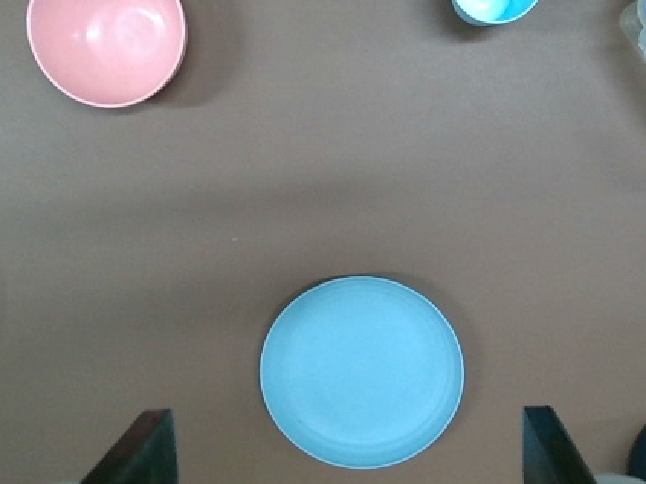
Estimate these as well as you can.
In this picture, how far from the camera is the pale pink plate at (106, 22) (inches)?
21.5 inches
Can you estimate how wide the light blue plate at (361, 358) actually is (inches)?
8.0 inches
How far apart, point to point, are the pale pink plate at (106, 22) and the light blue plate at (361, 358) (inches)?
16.0 inches
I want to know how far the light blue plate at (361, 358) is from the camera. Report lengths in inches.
23.6 inches
